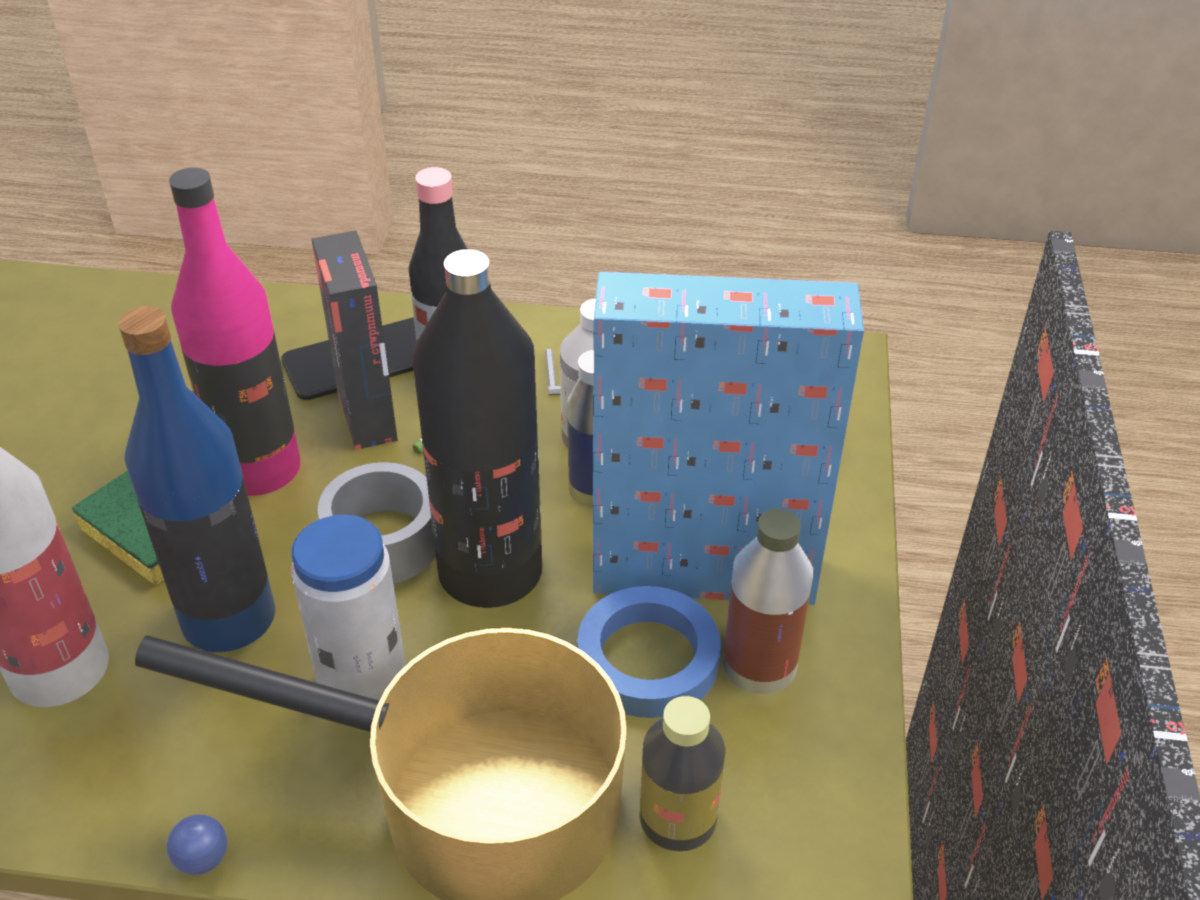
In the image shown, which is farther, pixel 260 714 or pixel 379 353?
pixel 379 353

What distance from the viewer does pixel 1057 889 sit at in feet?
3.363

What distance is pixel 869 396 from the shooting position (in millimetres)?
1276

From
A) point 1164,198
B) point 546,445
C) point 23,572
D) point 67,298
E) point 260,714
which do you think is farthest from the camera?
point 1164,198

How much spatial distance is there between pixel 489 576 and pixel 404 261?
6.032 ft

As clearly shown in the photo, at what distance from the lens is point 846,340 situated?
2.939 ft

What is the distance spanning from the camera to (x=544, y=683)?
0.974m

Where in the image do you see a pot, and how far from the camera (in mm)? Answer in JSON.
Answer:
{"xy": [470, 755], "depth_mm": 973}

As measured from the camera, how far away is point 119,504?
3.700 feet

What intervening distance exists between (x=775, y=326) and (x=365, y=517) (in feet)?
1.444

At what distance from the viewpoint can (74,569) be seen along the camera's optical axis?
97.4cm

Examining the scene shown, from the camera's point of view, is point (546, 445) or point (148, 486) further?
point (546, 445)

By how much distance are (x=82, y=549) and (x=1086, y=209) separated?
7.513 ft

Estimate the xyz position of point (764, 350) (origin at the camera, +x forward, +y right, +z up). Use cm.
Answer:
(90.6, 11.3, 6.8)

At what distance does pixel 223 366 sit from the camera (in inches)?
42.18

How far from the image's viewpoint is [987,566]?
1394 mm

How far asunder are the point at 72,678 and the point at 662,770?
0.460 metres

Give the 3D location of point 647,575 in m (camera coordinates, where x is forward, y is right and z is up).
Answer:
(1.073, 0.039, -0.102)

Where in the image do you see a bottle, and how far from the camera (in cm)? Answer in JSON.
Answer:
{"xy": [193, 497], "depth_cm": 93.2}
